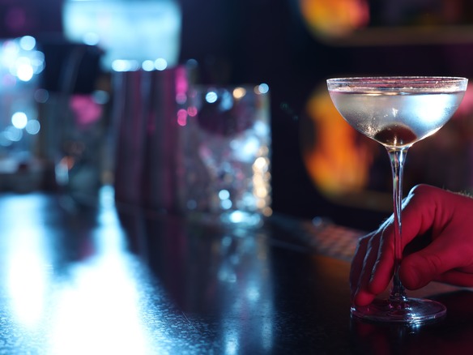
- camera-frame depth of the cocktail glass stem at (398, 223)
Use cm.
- 87.2 centimetres.
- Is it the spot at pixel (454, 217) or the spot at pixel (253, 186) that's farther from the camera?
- The spot at pixel (253, 186).
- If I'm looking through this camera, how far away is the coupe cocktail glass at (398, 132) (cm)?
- 89.0 centimetres.
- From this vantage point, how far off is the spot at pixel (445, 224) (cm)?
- 92.2 centimetres.
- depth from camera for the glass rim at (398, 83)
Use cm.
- 86.1 centimetres.
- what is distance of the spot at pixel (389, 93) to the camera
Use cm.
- 86.2 centimetres.
